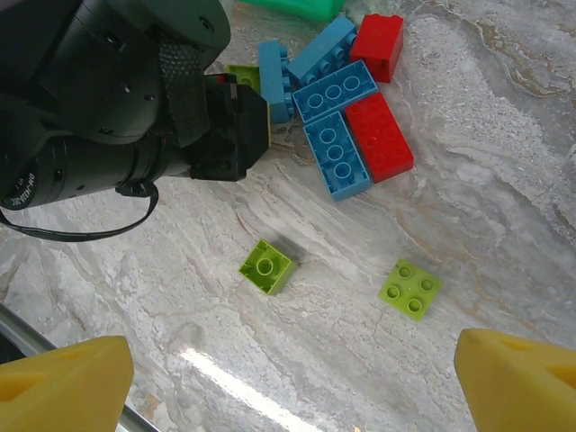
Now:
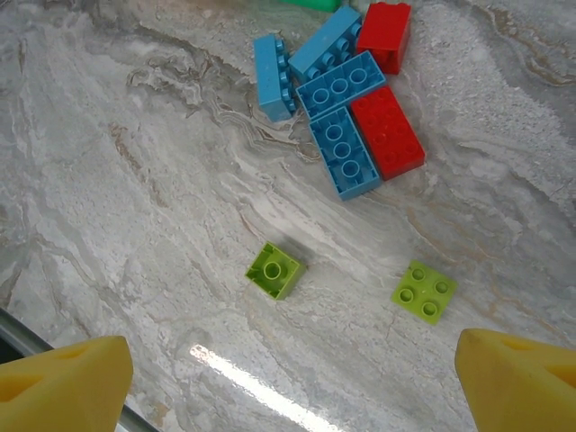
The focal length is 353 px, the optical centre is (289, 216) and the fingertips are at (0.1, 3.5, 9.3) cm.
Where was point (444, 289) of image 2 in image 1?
[429, 286]
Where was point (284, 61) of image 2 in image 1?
[285, 66]
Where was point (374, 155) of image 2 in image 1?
[365, 157]
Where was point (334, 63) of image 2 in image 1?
[329, 70]
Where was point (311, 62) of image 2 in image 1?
[308, 68]
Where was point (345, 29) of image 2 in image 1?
[340, 38]
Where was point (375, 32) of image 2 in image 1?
[369, 42]
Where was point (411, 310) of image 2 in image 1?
[398, 308]
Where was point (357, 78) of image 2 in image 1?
[351, 85]
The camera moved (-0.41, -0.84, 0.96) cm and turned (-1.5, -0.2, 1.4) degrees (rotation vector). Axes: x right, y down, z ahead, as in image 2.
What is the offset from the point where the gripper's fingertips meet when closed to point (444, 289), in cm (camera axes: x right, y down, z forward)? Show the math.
Match in image 1: (429, 286)
Lens distortion: small
Without the rotation = (429, 286) rotated by (1.5, 0.2, -1.4) degrees = (431, 273)
Disparity in y = 273 − 289 = -16 px
Pixels from centre = 273 − 216 = 57 px
Depth = (focal length × move down − pixels from centre × move ahead) ÷ disparity = (353 × (-0.84) − 57 × 0.96) ÷ (-16) = (-296.52 − 54.72) ÷ (-16) = -351.24 ÷ (-16) = 22.0 cm
Right of the camera = (x − centre x) × depth ÷ focal length = (444 − 289) × 22.0 ÷ 353 = 9.7 cm
Down from the camera = (y − centre y) × depth ÷ focal length = (289 − 216) × 22.0 ÷ 353 = 4.5 cm
Offset = (right, down, depth) − fingertips = (9.7, 4.5, 22.0) − (0.1, 3.5, 9.3) = (9.6, 1.0, 12.7) cm
Between the fingers? no
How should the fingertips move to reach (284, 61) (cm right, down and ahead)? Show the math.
Match in image 1: (285, 66)
Lens distortion: small
Without the rotation = (285, 66) rotated by (1.5, 0.2, -1.4) degrees = (282, 55)
Disparity in y = 55 − 61 = -6 px, too small to triangulate
Depth ≈ 28.5 cm
Right of the camera = (x − centre x) × depth ÷ focal length = (284 − 289) × 28.5 ÷ 353 = -0.4 cm
Down from the camera = (y − centre y) × depth ÷ focal length = (61 − 216) × 28.5 ÷ 353 = -12.5 cm
Offset = (right, down, depth) − fingertips = (-0.4, -12.5, 28.5) − (0.1, 3.5, 9.3) = (-0.5, -16.0, 19.2) cm
Between the fingers? no
